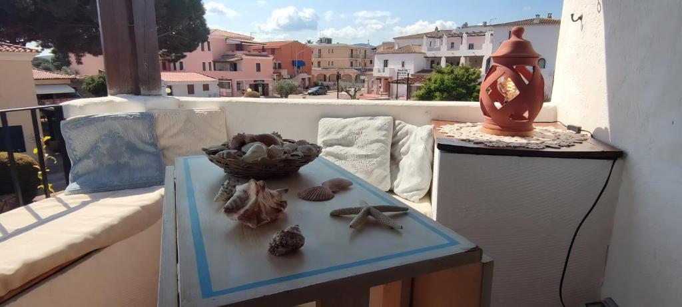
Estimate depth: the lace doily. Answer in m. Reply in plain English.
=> From the viewpoint of this photo, the lace doily is 1.32m away.
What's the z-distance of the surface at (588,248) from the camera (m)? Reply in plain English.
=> The surface at (588,248) has a depth from the camera of 1.26m.
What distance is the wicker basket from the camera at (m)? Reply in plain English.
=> From the lens, the wicker basket is about 0.99m away.
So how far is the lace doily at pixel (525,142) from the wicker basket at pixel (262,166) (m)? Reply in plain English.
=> The segment joining the lace doily at pixel (525,142) and the wicker basket at pixel (262,166) has a length of 0.82m.
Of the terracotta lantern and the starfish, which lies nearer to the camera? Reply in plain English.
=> Of the terracotta lantern and the starfish, nearest the camera position is the starfish.
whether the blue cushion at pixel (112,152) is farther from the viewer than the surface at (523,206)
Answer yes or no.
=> Yes.
